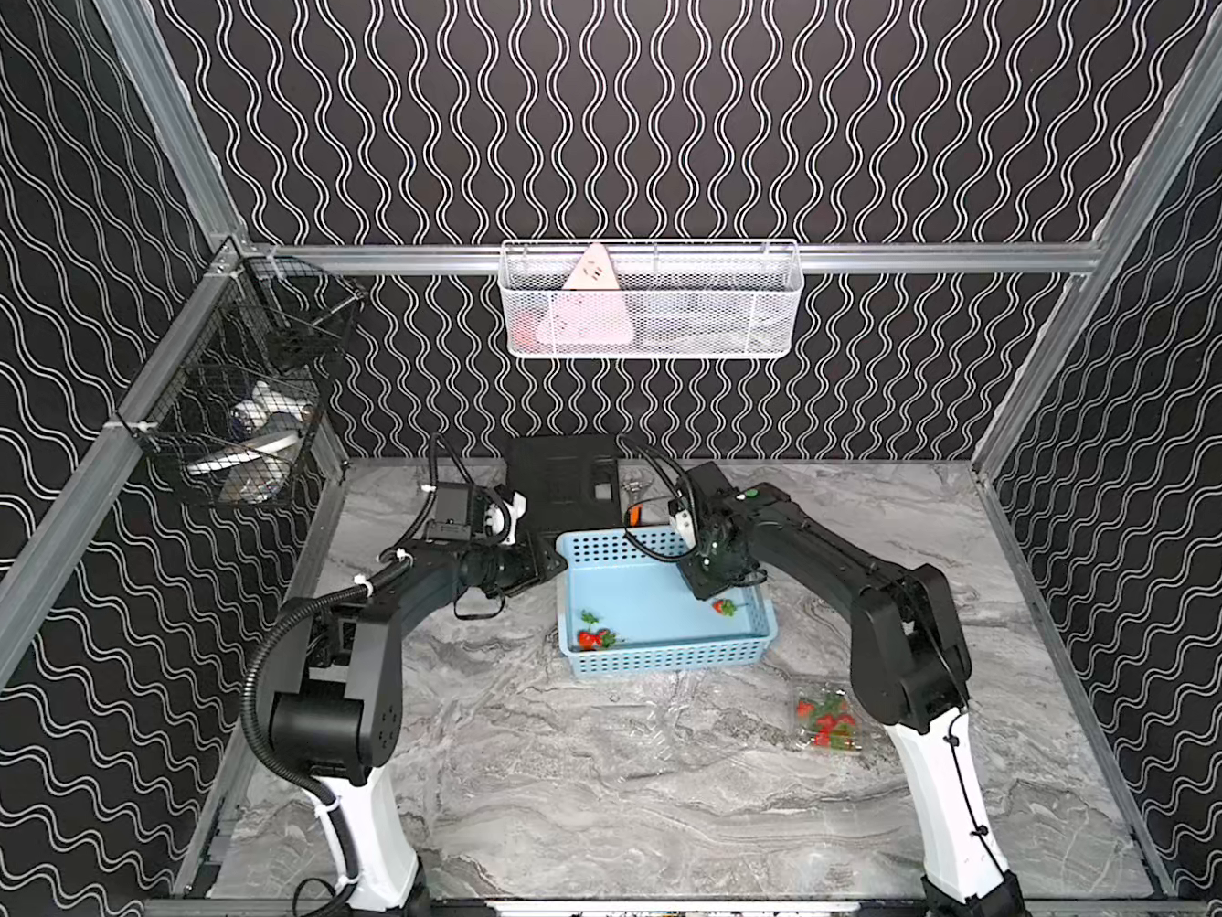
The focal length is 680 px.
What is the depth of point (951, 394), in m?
1.149
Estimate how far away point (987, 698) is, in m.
0.942
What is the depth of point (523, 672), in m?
0.972
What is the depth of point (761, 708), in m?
0.939
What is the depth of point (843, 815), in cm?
84.8
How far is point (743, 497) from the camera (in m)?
0.778
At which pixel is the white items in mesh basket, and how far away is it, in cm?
(264, 429), 86.6 cm
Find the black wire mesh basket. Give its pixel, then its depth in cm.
(234, 419), 85.1 cm
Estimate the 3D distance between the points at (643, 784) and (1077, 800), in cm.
54.5
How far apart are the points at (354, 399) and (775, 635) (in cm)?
79.7
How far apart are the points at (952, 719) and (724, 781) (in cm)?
35.0
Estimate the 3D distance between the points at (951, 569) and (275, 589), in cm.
106.8
